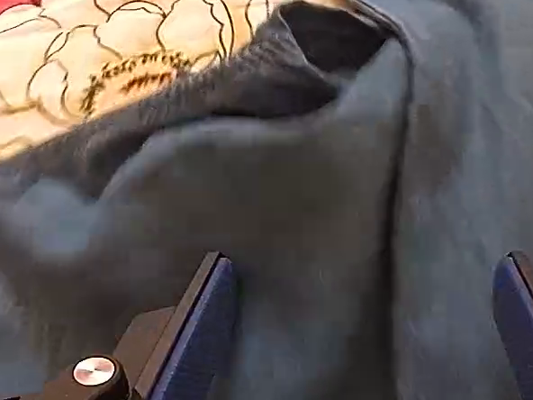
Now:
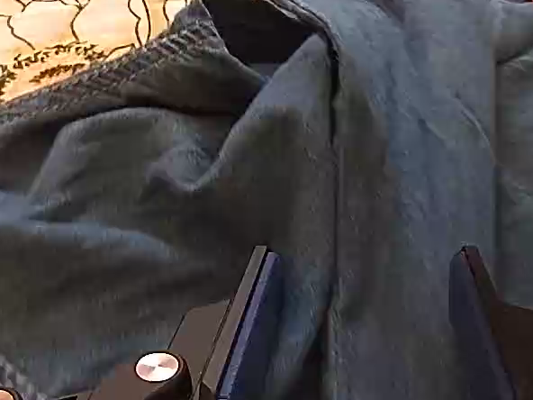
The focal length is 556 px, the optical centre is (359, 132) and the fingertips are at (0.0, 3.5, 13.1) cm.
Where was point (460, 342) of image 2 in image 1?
[507, 344]
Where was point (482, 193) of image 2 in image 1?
out of view
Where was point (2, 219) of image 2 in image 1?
[96, 229]
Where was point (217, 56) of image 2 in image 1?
[297, 66]
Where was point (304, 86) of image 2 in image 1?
[378, 92]
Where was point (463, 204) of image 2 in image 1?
[528, 204]
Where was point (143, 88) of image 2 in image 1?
[227, 100]
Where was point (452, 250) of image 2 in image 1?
[503, 254]
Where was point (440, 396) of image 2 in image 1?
[500, 393]
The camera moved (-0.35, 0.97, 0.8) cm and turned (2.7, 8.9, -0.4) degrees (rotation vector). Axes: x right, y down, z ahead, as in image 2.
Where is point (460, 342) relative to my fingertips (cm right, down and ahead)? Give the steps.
In image 1: (507, 344)
Lens distortion: too large to triangulate
Depth ≈ 10.8 cm
Right of the camera ≈ 2.1 cm
Down from the camera ≈ 4.3 cm
Offset = (right, down, depth) - fingertips = (2.1, 4.3, 10.8) - (0.0, 3.5, 13.1) = (2.1, 0.8, -2.3) cm
Is that point where the fingertips would close? maybe
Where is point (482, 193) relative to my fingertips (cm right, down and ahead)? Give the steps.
In image 1: out of view, so can't triangulate
Depth ≈ 15.4 cm
Right of the camera = (x - centre x) × depth / focal length = (482 - 359) × 15.4 / 556 = 3.4 cm
Down from the camera = (y - centre y) × depth / focal length = (193 - 132) × 15.4 / 556 = 1.7 cm
Offset = (right, down, depth) - fingertips = (3.4, 1.7, 15.4) - (0.0, 3.5, 13.1) = (3.4, -1.8, 2.3) cm
Is that point where the fingertips would close? no
